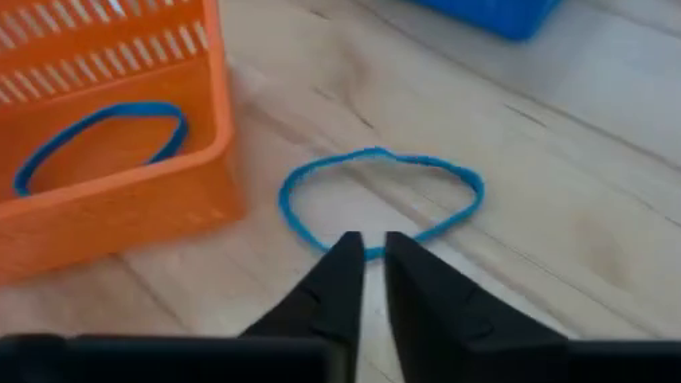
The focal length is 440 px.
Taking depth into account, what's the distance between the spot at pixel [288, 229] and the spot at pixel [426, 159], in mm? About 58 millimeters
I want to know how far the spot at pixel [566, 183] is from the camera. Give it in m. About 0.156 meters
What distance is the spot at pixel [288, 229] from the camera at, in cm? About 16.2 centimeters
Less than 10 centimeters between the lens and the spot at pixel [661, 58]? No
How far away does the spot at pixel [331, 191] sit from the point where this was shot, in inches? About 6.6 inches
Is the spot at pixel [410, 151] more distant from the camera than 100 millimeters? Yes
